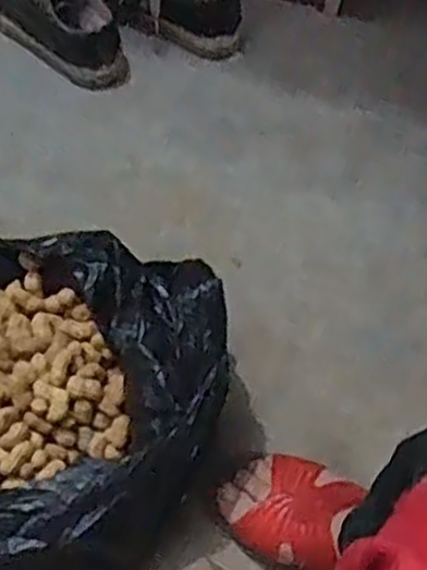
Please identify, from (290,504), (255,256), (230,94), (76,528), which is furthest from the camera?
(230,94)

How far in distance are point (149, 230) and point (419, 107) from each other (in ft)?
1.093

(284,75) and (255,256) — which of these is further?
(284,75)

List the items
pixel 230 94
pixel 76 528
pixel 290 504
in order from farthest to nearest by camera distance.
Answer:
pixel 230 94, pixel 290 504, pixel 76 528

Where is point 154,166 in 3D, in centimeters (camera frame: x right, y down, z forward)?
(-5.8, -11.4, 78.1)

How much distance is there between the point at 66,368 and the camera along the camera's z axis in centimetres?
60.7

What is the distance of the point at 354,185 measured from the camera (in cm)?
79.8

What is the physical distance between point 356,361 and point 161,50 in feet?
1.296

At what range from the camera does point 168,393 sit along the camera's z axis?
21.92 inches

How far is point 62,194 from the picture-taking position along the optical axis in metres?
0.759

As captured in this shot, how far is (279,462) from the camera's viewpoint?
0.619 meters

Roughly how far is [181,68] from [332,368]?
14.41 inches

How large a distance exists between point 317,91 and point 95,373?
0.418 m

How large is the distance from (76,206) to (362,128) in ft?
1.020

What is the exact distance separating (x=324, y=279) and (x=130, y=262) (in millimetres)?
202

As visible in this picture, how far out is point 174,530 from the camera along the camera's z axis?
0.606 metres

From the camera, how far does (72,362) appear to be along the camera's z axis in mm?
610

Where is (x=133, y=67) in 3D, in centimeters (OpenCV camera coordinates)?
(-8.4, -22.7, 85.0)

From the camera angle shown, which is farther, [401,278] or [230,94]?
[230,94]

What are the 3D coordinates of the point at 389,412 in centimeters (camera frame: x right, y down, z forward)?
(15.2, 11.1, 68.0)

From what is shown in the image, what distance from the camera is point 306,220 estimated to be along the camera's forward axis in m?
0.771

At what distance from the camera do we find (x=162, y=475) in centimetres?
55.6

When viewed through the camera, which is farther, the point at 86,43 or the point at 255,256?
the point at 86,43
